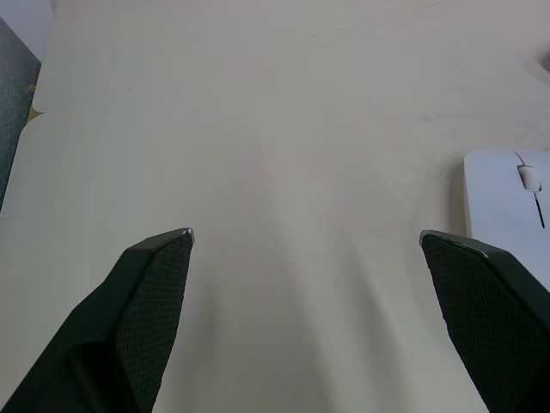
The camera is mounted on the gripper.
For the surface at 373,389 versus the mouse at 506,197, the deeper object is the mouse at 506,197.
The surface at 290,195 has a depth from the camera of 0.200 m.
The real-world distance between the surface at 290,195 and the mouse at 506,197 is approximately 0.111 m.
The image puts the surface at 9,213 at a depth of 0.243 m.
From where the picture was taken, the surface at 339,311 is about 0.158 m away.
